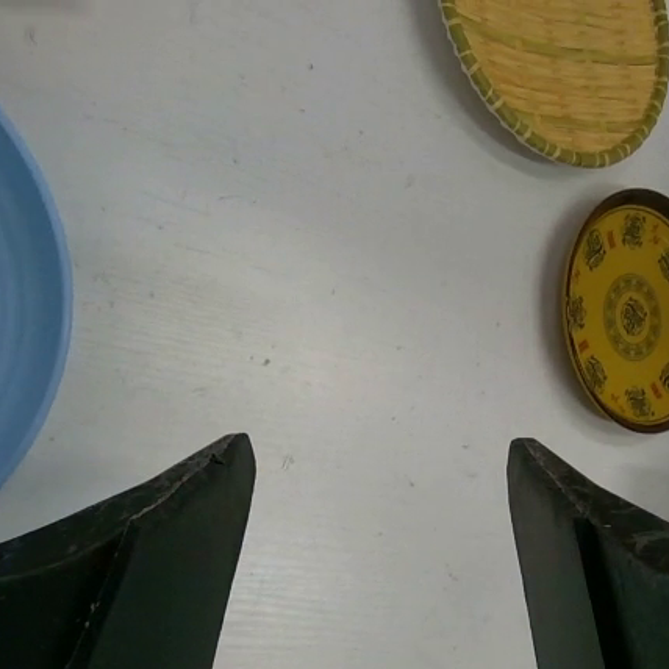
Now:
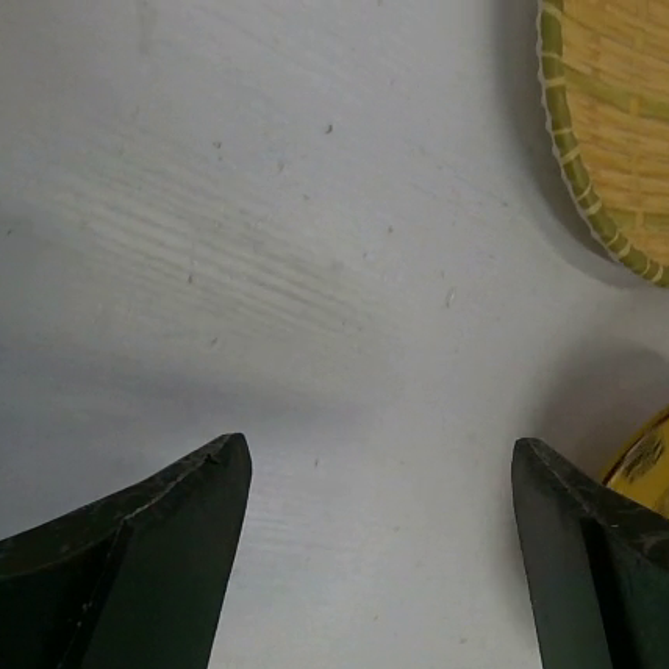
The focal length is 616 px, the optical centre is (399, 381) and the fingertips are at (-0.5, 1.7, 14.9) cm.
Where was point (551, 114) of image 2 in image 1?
[455, 43]
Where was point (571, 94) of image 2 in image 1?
[468, 32]
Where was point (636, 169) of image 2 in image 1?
[528, 85]
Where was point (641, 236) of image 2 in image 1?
[540, 128]
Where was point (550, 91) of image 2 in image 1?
[452, 28]
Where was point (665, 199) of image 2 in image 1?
[555, 106]
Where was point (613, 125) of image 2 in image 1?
[504, 56]
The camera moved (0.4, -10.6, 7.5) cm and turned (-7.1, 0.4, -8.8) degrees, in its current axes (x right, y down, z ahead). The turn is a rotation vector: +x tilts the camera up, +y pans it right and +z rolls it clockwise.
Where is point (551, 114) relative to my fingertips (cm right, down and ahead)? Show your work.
Match in image 1: (455, 43)
Lens distortion: small
Without the rotation = (455, 43) rotated by (7.1, -0.4, 8.8) degrees = (516, -50)
Shift in y = -50 - 114 = -164 px
Pixels from centre = -50 - 381 = -431 px
Depth = (focal length × move down - pixels from centre × move ahead) / shift = (616 × (-10.6) - (-431) × 7.5) / (-164) = (-6529.6 - (-3232.5)) / (-164) = -3297.1 / (-164) = 20.1 cm
Right of the camera = (x - centre x) × depth / focal length = (551 - 399) × 20.1 / 616 = 5.0 cm
Down from the camera = (y - centre y) × depth / focal length = (114 - 381) × 20.1 / 616 = -8.7 cm
From the fingertips = (right, down, depth) - fingertips = (5.0, -8.7, 20.1) - (-0.5, 1.7, 14.9) = (5.5, -10.4, 5.2) cm
Would closing now pinch that exact spot? no
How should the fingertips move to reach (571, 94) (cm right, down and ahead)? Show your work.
Match in image 1: (468, 32)
Lens distortion: small
Without the rotation = (468, 32) rotated by (7.1, -0.4, 8.8) degrees = (532, -60)
Shift in y = -60 - 94 = -154 px
Pixels from centre = -60 - 381 = -441 px
Depth = (focal length × move down - pixels from centre × move ahead) / shift = (616 × (-10.6) - (-441) × 7.5) / (-154) = (-6529.6 - (-3307.5)) / (-154) = -3222.1 / (-154) = 20.9 cm
Right of the camera = (x - centre x) × depth / focal length = (571 - 399) × 20.9 / 616 = 5.8 cm
Down from the camera = (y - centre y) × depth / focal length = (94 - 381) × 20.9 / 616 = -9.7 cm
From the fingertips = (right, down, depth) - fingertips = (5.8, -9.7, 20.9) - (-0.5, 1.7, 14.9) = (6.3, -11.4, 6.0) cm
Would closing now pinch that exact spot? no
